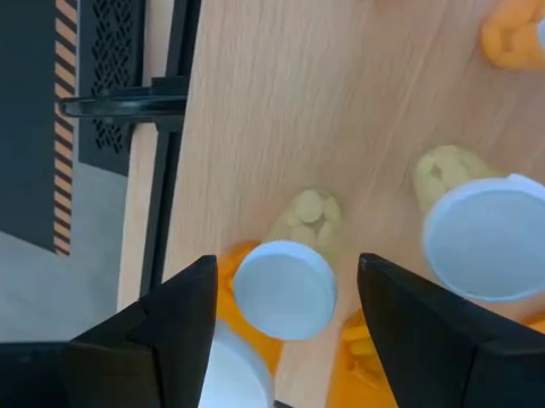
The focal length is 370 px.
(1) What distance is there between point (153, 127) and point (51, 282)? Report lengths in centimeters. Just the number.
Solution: 134.6
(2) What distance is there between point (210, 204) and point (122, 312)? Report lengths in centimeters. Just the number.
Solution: 9.6
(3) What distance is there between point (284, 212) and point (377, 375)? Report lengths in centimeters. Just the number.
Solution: 7.6
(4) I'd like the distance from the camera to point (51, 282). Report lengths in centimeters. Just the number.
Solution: 128.1
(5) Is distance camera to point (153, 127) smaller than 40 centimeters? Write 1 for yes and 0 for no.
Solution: 1
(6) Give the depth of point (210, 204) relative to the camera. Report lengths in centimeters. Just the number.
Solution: 16.2
